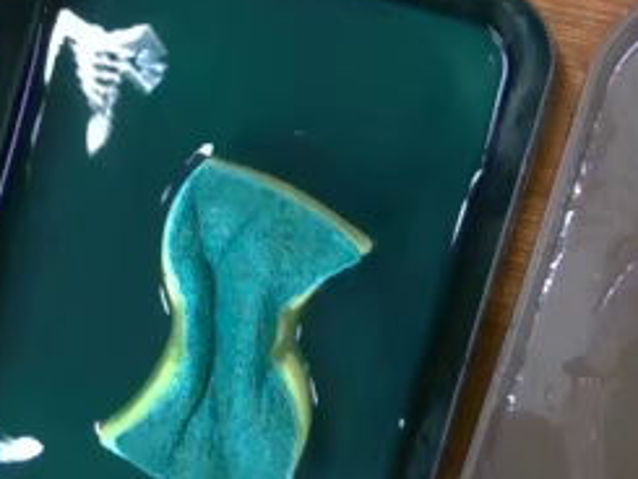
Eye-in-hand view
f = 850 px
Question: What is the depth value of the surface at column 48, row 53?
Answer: It's 315 millimeters away.

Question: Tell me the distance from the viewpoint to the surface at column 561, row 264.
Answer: 331 millimeters.

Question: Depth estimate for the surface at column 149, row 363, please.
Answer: About 331 millimeters from the camera.

